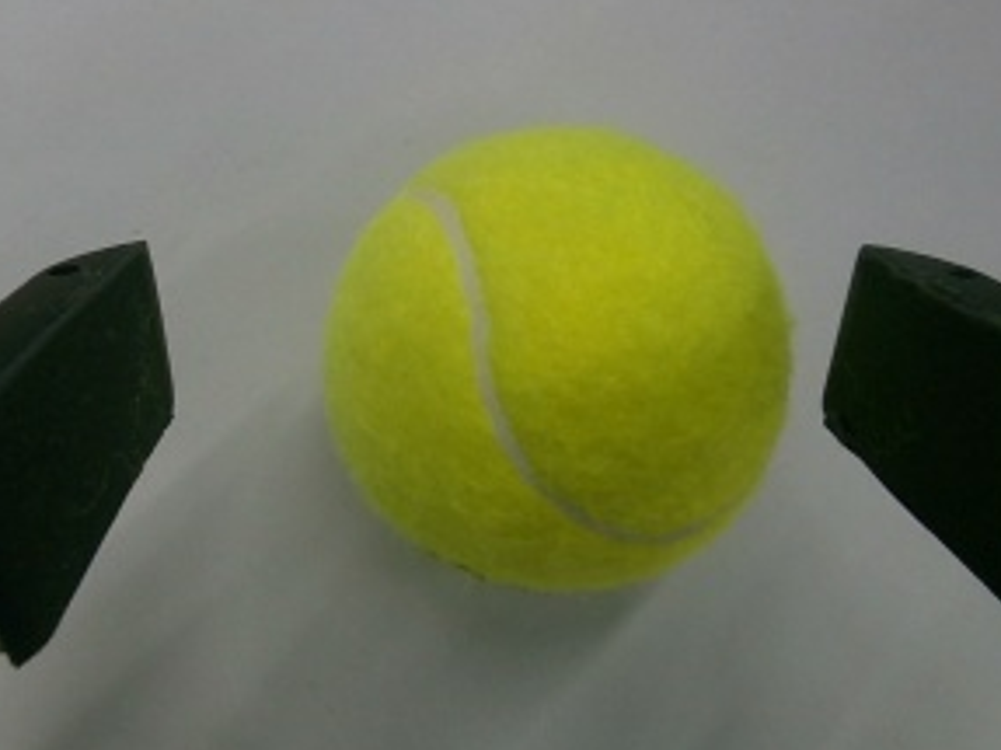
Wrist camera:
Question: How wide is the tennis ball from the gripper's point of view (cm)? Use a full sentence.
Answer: The physical width of the tennis ball comes out to 5.8 cm.

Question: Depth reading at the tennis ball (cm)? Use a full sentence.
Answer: The distance between the camera and the tennis ball comes out to 8.3 cm.

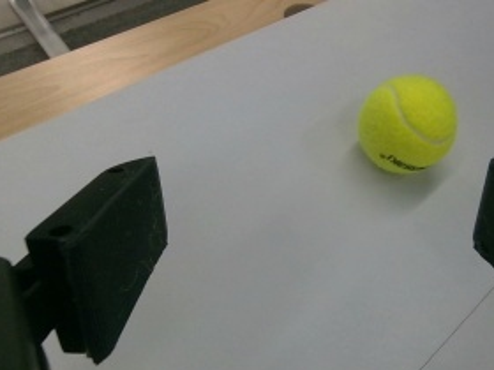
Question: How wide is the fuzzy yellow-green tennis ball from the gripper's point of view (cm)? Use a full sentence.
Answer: The physical width of the fuzzy yellow-green tennis ball comes out to 6.1 cm.

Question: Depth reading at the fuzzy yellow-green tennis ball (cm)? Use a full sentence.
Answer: The distance between the camera and the fuzzy yellow-green tennis ball comes out to 23.5 cm.

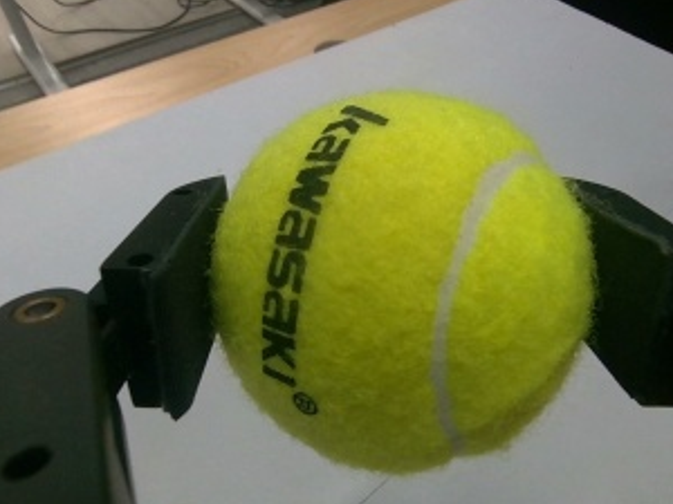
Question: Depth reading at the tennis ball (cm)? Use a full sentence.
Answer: The distance between the camera and the tennis ball comes out to 6.8 cm.

